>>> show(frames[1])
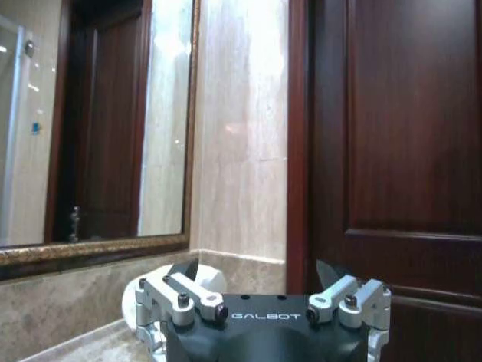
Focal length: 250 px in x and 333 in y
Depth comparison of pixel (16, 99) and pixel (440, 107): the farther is pixel (16, 99).
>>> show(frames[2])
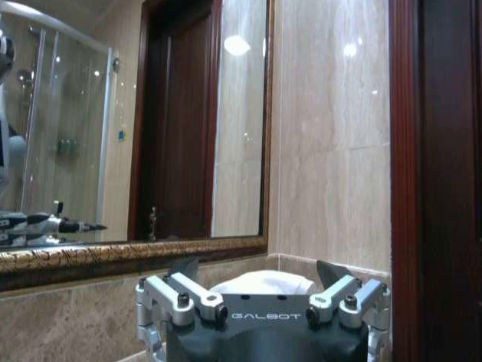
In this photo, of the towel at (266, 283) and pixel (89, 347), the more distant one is the towel at (266, 283).
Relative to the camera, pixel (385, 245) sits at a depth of 0.7 m.
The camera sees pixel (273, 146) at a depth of 1.0 m.
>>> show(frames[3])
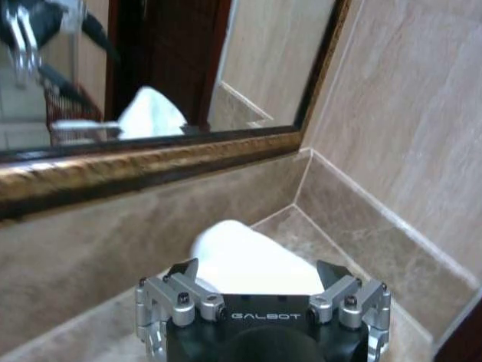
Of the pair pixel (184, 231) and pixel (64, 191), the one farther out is pixel (184, 231).
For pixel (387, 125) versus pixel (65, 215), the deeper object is pixel (387, 125).
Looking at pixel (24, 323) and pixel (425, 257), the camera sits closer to pixel (24, 323).
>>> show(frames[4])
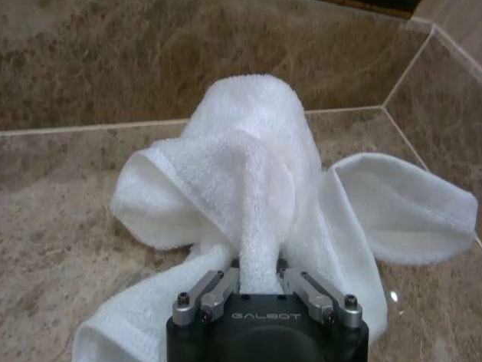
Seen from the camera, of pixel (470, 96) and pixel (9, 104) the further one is pixel (470, 96).
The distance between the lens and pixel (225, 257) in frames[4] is 0.2 m.
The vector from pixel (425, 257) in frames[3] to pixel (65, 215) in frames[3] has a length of 0.6 m.
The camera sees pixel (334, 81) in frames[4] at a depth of 0.4 m.
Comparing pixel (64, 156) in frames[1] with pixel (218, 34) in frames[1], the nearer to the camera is pixel (218, 34) in frames[1].
